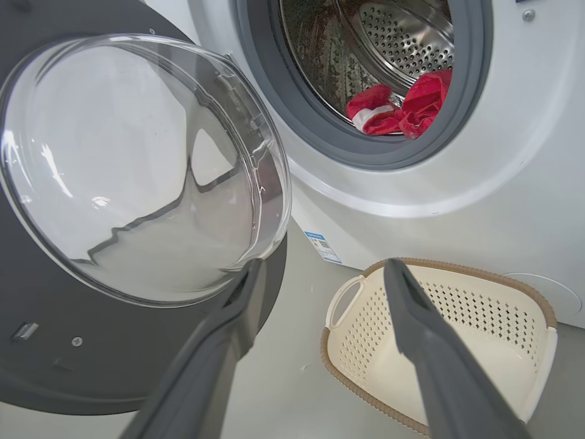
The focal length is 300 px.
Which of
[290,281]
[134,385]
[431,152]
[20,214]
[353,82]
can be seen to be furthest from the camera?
[290,281]

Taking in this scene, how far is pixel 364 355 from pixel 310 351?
0.504 ft

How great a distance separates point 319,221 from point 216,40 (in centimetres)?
36.0

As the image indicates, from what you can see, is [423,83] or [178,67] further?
[423,83]

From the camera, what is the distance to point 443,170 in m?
0.37

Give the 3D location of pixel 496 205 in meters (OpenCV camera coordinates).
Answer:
(0.240, -0.017, 0.332)

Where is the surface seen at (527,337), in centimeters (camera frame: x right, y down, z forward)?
(33.1, 16.5, 37.6)

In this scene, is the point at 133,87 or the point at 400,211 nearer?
the point at 133,87

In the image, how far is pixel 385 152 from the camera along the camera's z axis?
1.367 feet

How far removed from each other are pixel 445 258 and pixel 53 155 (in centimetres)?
48.8

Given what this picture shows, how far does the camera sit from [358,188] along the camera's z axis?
0.50 metres

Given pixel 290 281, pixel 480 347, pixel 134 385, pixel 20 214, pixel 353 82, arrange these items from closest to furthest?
pixel 20 214
pixel 134 385
pixel 480 347
pixel 353 82
pixel 290 281

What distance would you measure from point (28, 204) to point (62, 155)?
42 mm

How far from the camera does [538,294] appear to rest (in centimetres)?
33.3

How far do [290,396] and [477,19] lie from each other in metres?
0.64

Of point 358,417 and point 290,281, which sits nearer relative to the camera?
point 358,417

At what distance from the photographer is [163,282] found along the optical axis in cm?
28.1

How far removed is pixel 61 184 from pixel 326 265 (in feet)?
2.18

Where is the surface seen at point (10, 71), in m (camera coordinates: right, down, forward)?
(-0.190, -0.100, 0.212)

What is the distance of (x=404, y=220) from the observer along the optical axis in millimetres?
453

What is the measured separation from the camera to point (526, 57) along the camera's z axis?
9.43 inches

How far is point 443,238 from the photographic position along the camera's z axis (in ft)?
1.41

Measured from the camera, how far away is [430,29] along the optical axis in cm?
55.1
